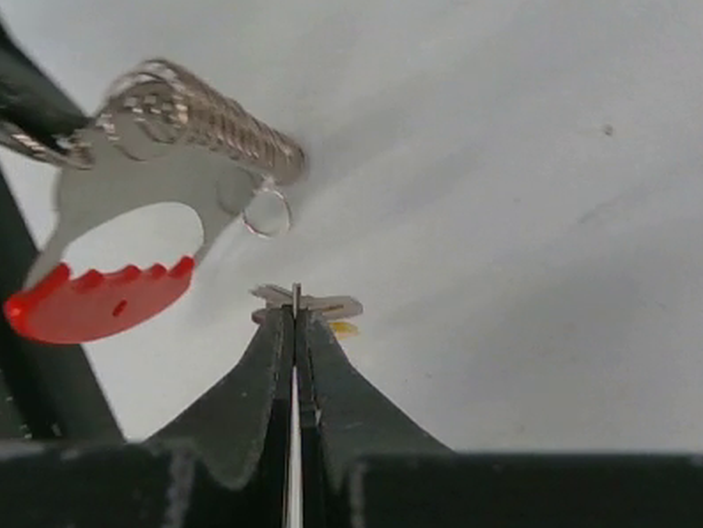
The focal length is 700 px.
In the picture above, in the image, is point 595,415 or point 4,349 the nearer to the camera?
point 595,415

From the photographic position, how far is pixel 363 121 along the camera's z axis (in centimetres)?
30.4

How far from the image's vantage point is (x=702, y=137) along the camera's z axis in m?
0.285

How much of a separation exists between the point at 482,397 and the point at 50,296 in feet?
0.583

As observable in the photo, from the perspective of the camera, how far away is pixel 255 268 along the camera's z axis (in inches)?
12.06

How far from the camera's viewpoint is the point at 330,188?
304 mm

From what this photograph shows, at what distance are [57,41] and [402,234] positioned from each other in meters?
0.195

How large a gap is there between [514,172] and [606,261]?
51mm

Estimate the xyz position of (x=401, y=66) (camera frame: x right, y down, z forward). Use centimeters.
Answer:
(2.1, -8.7, 30.4)

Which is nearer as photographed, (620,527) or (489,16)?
(620,527)

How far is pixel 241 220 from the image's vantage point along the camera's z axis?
1.013 ft

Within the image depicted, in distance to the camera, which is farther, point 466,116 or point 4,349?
point 4,349

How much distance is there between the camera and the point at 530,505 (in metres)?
0.034

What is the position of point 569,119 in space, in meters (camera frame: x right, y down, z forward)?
(0.090, -0.060, 0.293)

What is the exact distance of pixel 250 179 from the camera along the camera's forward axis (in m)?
0.264

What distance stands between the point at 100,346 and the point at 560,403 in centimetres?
20.3

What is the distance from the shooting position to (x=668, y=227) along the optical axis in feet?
0.933

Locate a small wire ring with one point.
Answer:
[268, 209]
